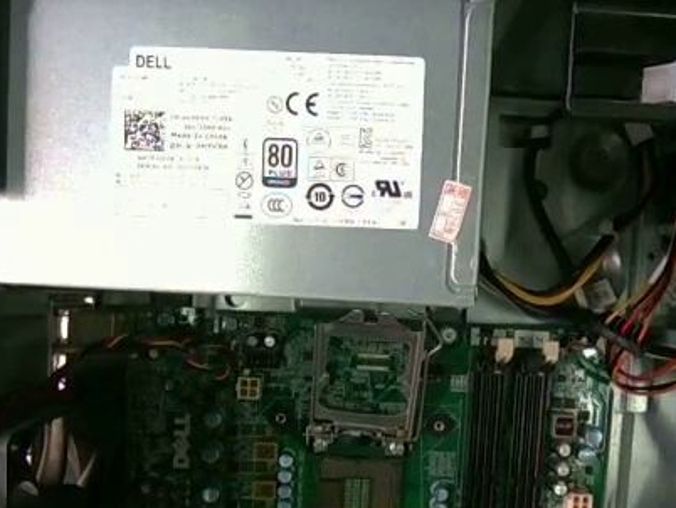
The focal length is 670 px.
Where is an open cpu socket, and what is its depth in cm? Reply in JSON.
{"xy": [369, 374], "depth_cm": 31.3}
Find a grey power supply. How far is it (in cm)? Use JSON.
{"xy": [219, 135], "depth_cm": 16.6}
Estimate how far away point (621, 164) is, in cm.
31.8
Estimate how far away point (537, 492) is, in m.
0.314
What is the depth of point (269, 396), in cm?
31.3
